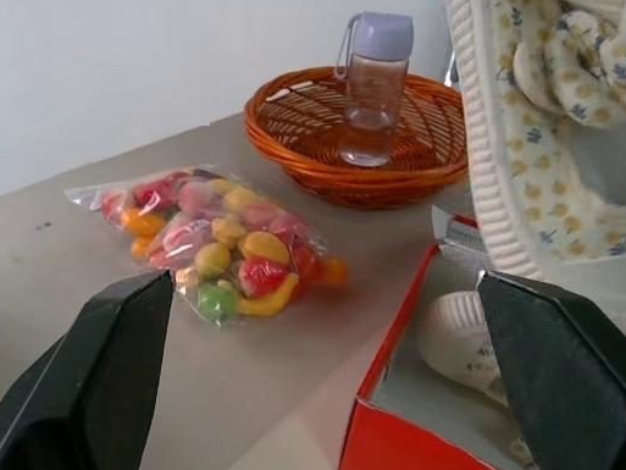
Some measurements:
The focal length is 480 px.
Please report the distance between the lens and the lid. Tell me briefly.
From the viewpoint of this photo, the lid is 42.8 centimetres away.
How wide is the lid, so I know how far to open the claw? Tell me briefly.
In reality, the lid is 5.4 centimetres wide.
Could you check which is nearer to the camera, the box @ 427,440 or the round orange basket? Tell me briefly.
Depth-wise, of the box @ 427,440 and the round orange basket, the nearer is the box.
